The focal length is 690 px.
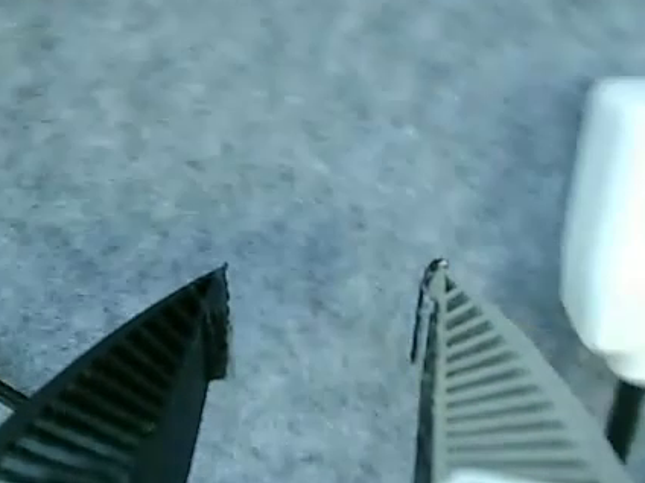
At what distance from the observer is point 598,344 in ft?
0.490

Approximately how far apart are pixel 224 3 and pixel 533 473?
0.104 metres

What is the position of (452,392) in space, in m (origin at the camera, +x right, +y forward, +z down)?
(0.018, 0.100, 0.021)

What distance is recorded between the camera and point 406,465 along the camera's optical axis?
18.3cm

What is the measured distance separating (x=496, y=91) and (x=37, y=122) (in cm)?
10.2

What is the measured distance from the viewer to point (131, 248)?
0.540ft

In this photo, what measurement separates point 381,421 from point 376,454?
0.034 ft

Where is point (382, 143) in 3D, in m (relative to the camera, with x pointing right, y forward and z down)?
(0.013, 0.149, -0.021)

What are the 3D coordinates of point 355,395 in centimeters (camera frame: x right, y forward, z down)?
(0.8, 17.5, 3.8)

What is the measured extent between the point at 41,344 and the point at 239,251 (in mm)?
62

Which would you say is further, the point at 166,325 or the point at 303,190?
the point at 303,190

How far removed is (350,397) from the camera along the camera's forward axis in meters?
0.175

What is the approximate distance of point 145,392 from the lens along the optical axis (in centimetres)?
10.0

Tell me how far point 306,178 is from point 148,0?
0.051 meters

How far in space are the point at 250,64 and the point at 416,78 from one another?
35 millimetres

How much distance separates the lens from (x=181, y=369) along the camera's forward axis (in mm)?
107

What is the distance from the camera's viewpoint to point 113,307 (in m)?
0.172

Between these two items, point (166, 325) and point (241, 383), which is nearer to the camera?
point (166, 325)

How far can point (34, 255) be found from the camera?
6.61 inches

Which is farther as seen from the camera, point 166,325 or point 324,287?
point 324,287

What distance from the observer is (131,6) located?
0.142m
